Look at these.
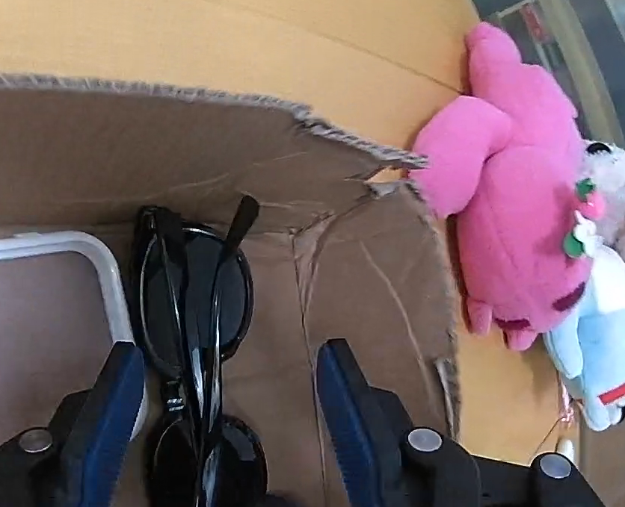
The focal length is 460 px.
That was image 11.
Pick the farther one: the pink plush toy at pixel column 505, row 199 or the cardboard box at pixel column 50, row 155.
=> The pink plush toy
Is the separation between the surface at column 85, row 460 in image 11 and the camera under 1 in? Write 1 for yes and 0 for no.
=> 0
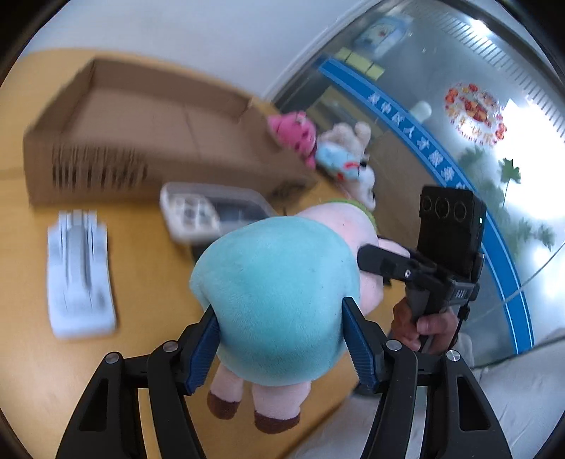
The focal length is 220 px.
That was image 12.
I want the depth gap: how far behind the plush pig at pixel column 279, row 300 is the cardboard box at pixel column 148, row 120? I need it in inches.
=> 8.1 in
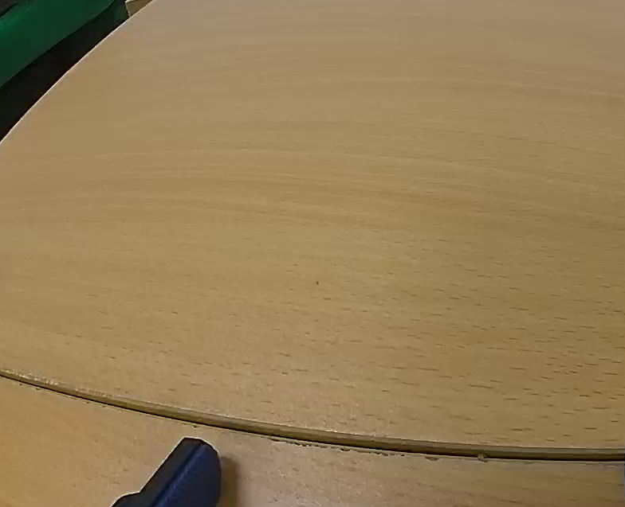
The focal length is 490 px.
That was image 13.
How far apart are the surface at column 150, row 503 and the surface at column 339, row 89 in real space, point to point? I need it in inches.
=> 7.7 in
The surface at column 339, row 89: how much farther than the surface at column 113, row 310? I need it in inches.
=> 2.6 in
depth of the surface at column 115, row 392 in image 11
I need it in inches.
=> 3.5 in
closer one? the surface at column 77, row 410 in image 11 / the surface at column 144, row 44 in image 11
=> The surface at column 77, row 410 in image 11
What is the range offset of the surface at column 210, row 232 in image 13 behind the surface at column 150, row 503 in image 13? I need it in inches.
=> 3.6 in
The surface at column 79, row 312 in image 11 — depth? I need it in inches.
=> 6.0 in
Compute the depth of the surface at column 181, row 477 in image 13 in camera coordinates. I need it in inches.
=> 3.7 in
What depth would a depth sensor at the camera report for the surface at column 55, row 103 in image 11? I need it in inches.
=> 3.5 in
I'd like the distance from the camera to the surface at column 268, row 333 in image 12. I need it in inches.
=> 3.5 in
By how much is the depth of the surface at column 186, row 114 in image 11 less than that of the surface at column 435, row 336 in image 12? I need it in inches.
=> 2.5 in
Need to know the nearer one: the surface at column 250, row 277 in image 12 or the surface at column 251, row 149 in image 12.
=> The surface at column 250, row 277 in image 12
